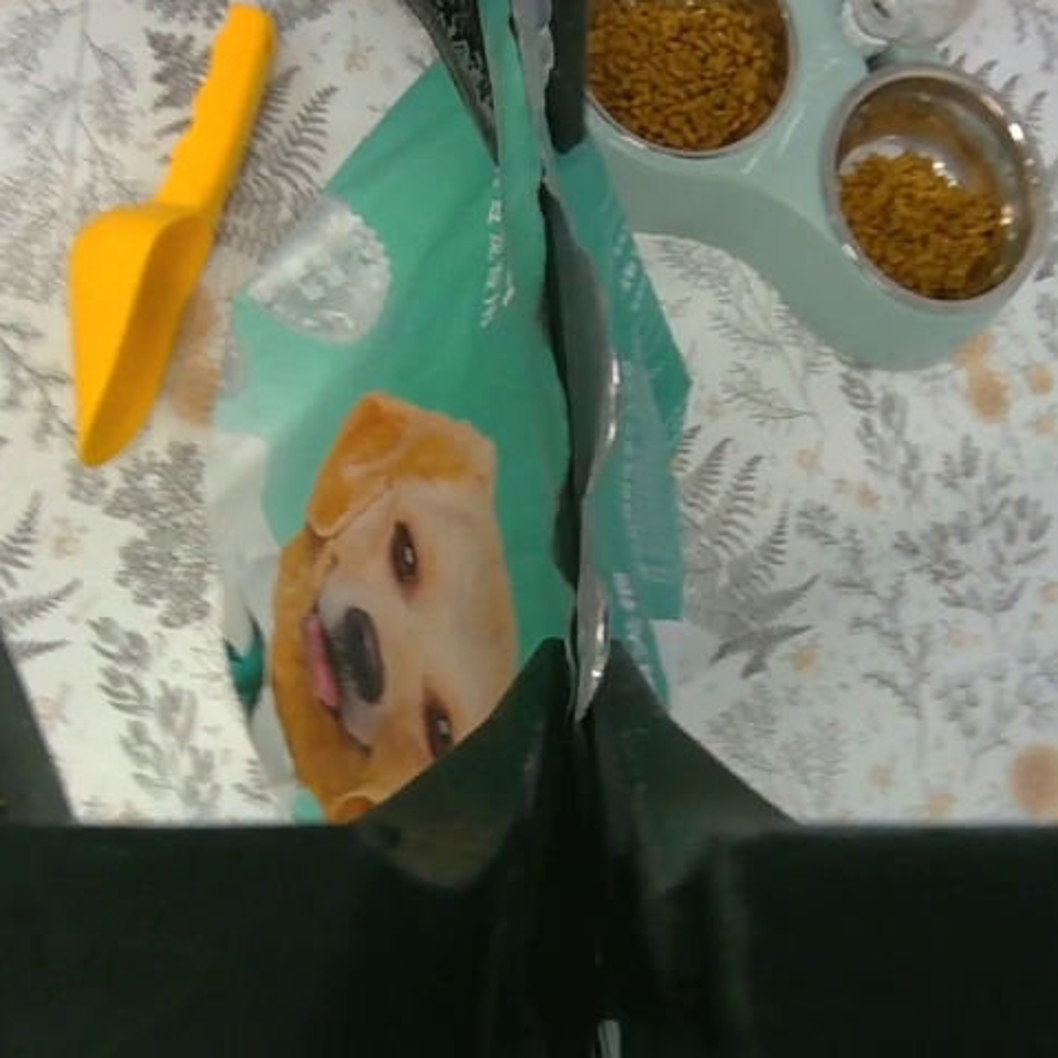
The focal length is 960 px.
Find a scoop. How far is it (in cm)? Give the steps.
Position in the image: (139, 247)
Endpoints: (106, 211), (209, 249)
Span in the image = √((209 - 106)² + (249 - 211)²) = 110 px
Actual span ≈ 4.7 cm
Depth = focal length · actual span / span in the image = 960 · 4.7 / 110 = 41.0 cm
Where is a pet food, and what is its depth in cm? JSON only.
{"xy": [924, 221], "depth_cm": 52.1}
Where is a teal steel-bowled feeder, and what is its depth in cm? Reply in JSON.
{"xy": [743, 197], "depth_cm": 47.3}
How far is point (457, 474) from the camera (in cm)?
18.9
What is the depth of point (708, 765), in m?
0.09
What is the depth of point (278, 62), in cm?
46.6
